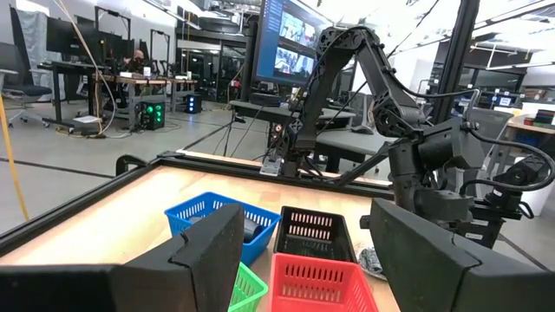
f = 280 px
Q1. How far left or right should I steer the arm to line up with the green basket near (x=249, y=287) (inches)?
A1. left 1.8 in

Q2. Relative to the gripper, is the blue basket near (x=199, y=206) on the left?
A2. yep

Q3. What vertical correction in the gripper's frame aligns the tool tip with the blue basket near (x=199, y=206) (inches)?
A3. down 7.7 in

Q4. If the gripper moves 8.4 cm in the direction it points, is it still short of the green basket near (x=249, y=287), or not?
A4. yep

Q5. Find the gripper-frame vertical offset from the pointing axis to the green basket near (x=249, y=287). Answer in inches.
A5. down 7.3 in

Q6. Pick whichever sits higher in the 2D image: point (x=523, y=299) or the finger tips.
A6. the finger tips

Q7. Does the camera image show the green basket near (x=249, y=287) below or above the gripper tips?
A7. below

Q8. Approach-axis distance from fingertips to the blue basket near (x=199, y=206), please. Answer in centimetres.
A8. 34.4 cm

